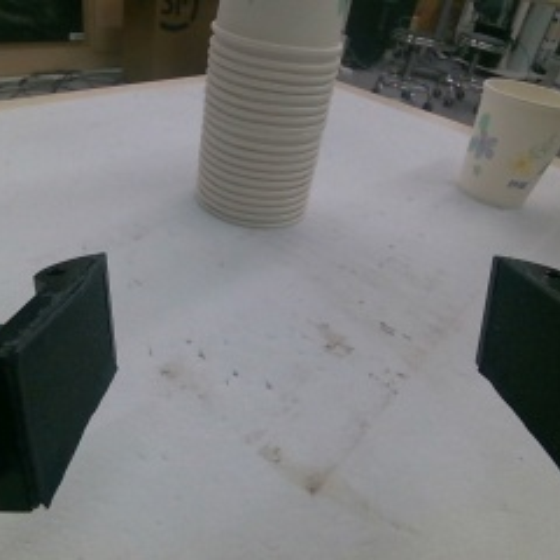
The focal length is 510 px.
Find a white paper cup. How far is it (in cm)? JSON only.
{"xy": [528, 115], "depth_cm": 34.5}
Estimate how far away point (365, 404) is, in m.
0.201
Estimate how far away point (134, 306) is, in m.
0.228
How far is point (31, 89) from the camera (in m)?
2.318
